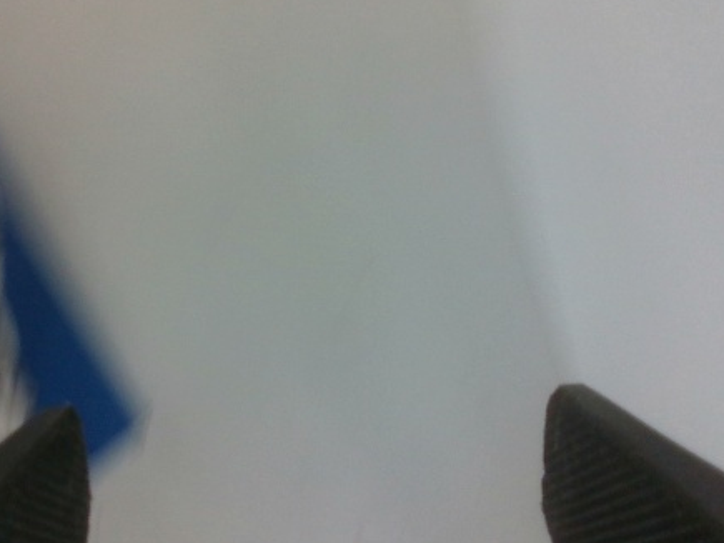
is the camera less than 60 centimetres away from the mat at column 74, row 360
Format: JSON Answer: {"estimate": true}
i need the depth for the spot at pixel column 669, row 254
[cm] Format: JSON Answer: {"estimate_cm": 49.6}
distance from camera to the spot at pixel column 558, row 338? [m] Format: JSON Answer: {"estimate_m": 0.619}
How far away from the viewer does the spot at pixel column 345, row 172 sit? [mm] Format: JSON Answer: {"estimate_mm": 452}
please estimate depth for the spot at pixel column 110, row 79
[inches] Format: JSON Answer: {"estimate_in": 13.7}
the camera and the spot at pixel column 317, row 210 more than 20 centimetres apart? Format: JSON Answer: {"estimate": true}
